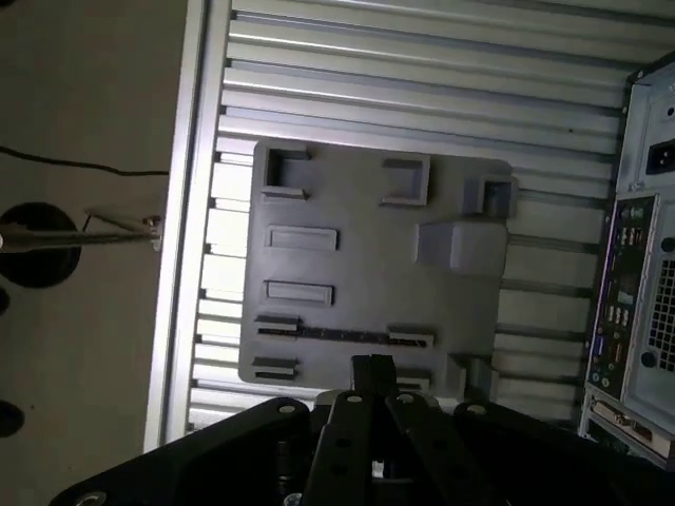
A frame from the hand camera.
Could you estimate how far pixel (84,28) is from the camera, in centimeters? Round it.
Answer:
111 cm
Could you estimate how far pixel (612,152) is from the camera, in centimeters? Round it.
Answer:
35 cm
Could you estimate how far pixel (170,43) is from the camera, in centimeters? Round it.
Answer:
110 cm
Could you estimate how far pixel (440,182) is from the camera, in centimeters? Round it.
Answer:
35 cm
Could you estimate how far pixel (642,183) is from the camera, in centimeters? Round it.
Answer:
33 cm
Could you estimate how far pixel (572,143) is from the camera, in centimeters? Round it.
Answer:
35 cm
